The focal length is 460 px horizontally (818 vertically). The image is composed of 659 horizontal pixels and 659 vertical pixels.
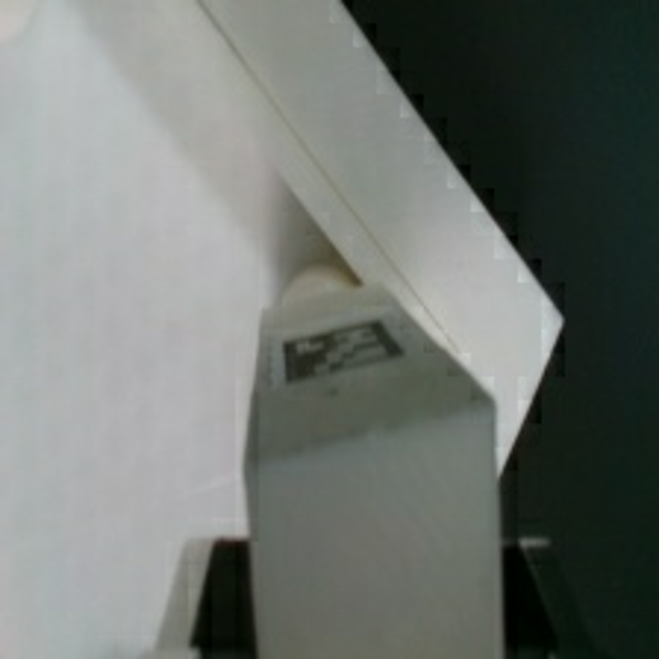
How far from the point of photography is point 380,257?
0.380 feet

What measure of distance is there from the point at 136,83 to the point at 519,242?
11.7 cm

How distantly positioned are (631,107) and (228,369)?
13.2 centimetres

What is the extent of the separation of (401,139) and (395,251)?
15 millimetres

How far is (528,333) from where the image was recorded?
120mm

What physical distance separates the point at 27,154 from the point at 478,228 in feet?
0.408

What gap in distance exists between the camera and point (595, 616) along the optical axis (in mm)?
160

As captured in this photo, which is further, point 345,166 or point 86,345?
point 86,345

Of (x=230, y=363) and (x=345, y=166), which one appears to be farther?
(x=230, y=363)

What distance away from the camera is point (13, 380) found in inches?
5.41

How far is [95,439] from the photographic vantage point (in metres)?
0.140

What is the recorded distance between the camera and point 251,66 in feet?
0.359

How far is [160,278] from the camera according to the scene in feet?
0.450

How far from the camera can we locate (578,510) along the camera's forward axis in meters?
0.156

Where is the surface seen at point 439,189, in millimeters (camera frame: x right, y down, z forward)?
(26, -19, 115)

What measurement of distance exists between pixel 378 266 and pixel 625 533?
10.8 centimetres

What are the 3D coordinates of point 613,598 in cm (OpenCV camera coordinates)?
(9.6, 5.3, 16.0)

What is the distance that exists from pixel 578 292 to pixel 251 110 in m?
0.107

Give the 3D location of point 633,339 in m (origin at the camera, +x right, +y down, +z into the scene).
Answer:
(0.097, 0.003, 0.151)

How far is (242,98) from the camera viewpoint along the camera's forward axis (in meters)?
0.110
